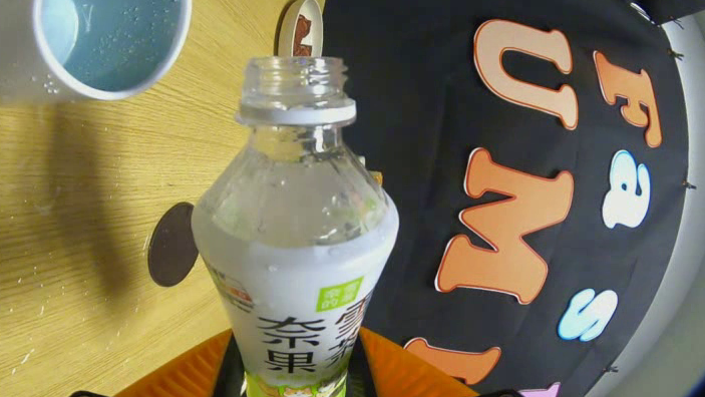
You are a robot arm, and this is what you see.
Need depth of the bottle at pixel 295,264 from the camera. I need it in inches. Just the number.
2.9
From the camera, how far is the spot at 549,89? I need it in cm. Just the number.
68.5
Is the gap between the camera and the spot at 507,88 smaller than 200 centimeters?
yes
